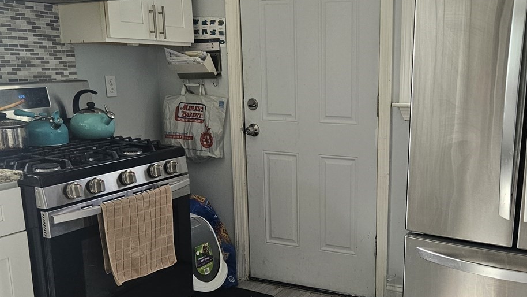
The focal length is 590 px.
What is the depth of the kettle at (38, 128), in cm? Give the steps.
Opposite edges: (14, 111), (68, 142)
True size ≈ 26.9 cm
Apparent size = √((68 − 14)² + (142 − 111)²) = 62 px
Depth = focal length × true size / apparent size = 590 × 26.9 / 62 = 256.0 cm
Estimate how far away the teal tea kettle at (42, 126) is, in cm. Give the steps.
Opposite edges: (14, 111), (68, 142)
True size ≈ 26.9 cm
Apparent size = √((68 − 14)² + (142 − 111)²) = 62 px
Depth = focal length × true size / apparent size = 590 × 26.9 / 62 = 256.0 cm
